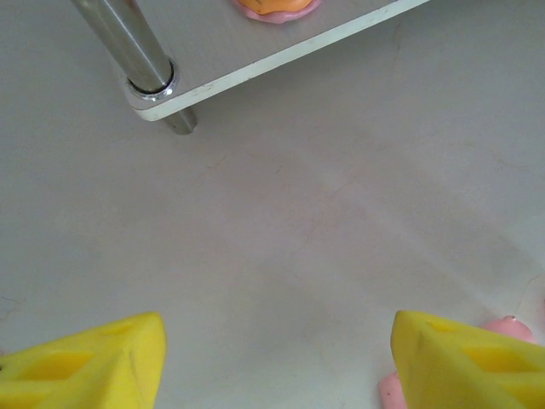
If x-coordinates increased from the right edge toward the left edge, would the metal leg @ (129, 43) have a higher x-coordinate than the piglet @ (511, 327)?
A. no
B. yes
B.
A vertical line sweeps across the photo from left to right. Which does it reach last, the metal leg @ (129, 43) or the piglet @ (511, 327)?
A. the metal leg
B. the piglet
B.
